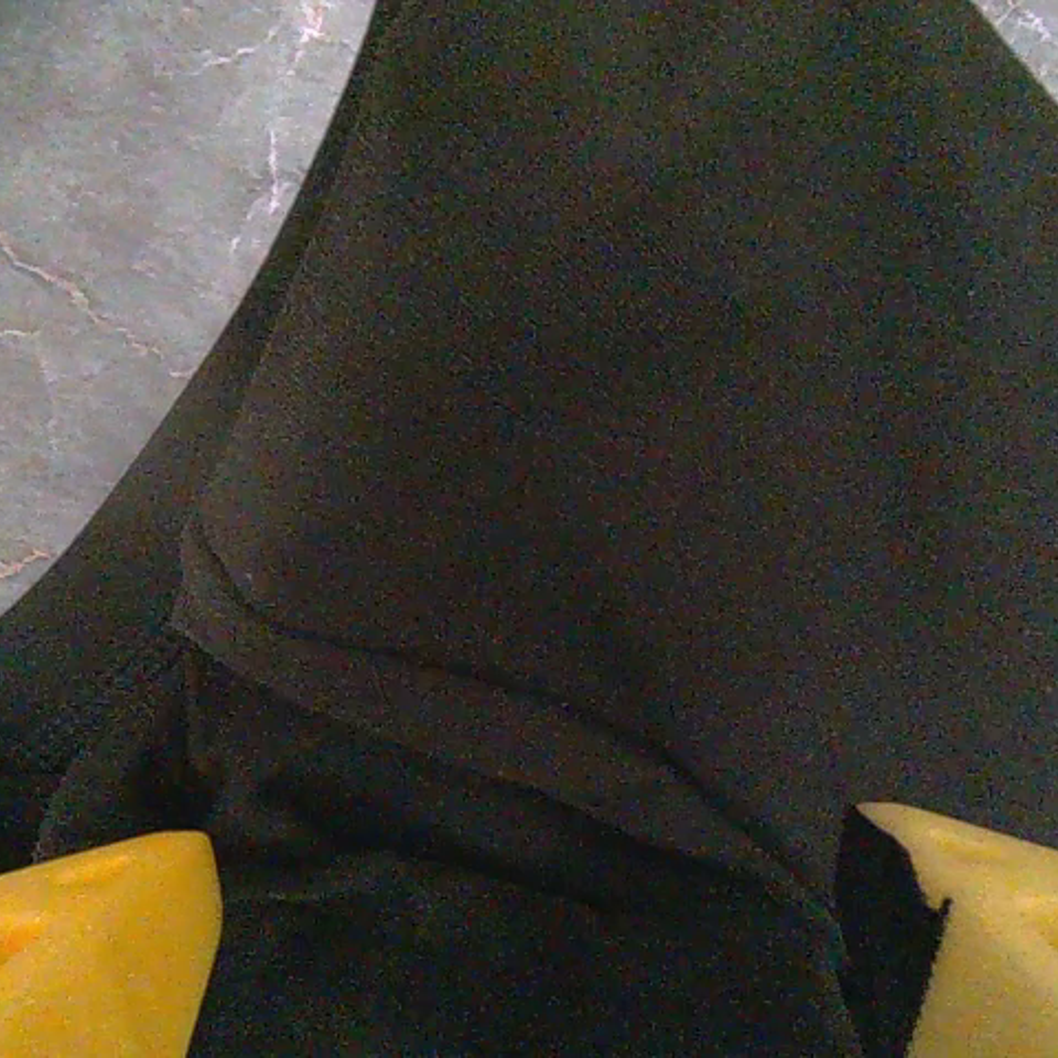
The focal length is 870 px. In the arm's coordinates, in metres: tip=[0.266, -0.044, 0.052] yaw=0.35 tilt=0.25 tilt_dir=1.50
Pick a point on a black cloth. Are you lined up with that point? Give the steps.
Black cloth: at (688, 452)
Spot straight below the gripper: (505, 730)
Error right in the image ≈ 0.029 m
Error up in the image ≈ 0.037 m
Image right, in the arm's axes = (cos(yaw), sin(yaw)) = (cos(0.35), sin(0.35)) = (0.939, 0.343)
Image up, in the arm's axes = (-sin(yaw), cos(yaw)) = (-0.343, 0.939)
Move = error right × image right + error up × image up = 0.029 × (0.939, 0.343) + 0.037 × (-0.343, 0.939) = (0.015, 0.045) m
Target = tip + move = (0.266, -0.044) + (0.015, 0.045) = (0.281, 0.001) m
Distance to move = √(0.015² + 0.045²) = 0.047 m
Lined up (within 0.02 m)? 0.047 ≥ 0.02, so no
